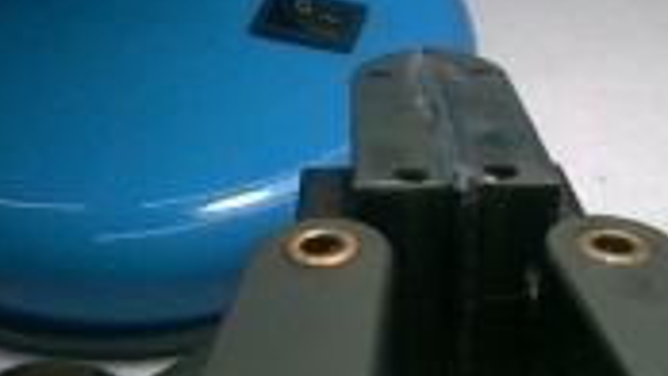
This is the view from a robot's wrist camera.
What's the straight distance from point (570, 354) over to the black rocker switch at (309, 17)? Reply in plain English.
The estimated distance from the black rocker switch at (309, 17) to point (570, 354) is 0.112 m.
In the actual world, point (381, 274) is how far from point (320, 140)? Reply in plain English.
In the real scene, point (381, 274) and point (320, 140) are separated by 0.080 m, point to point.
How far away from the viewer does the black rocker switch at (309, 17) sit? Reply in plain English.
From the lens, the black rocker switch at (309, 17) is about 0.168 m away.
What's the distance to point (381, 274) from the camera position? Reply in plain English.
In camera coordinates, point (381, 274) has a depth of 0.070 m.
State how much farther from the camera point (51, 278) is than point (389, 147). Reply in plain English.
How much farther point (51, 278) is than point (389, 147) from the camera: 0.048 m.
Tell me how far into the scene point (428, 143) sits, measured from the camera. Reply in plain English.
The camera is separated from point (428, 143) by 0.087 m.
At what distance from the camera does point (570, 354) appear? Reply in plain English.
As far as I can tell, point (570, 354) is 0.070 m from the camera.
